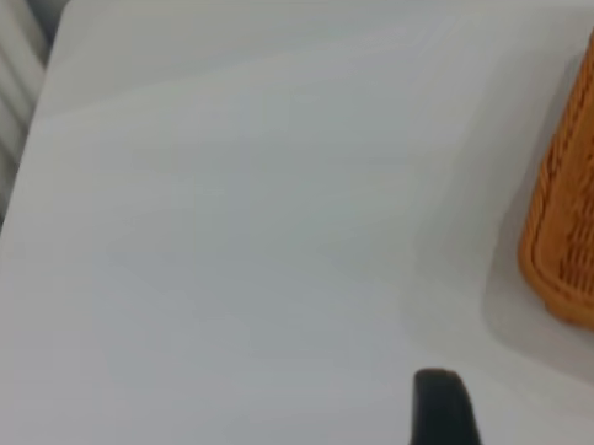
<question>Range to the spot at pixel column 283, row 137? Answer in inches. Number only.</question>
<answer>25.5</answer>
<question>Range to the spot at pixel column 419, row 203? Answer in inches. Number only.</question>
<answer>23.8</answer>
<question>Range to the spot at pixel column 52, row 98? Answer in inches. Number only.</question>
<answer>27.0</answer>
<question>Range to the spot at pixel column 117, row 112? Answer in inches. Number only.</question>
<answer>26.5</answer>
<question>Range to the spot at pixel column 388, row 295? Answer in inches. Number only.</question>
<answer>22.4</answer>
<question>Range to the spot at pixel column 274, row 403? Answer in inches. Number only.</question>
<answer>21.2</answer>
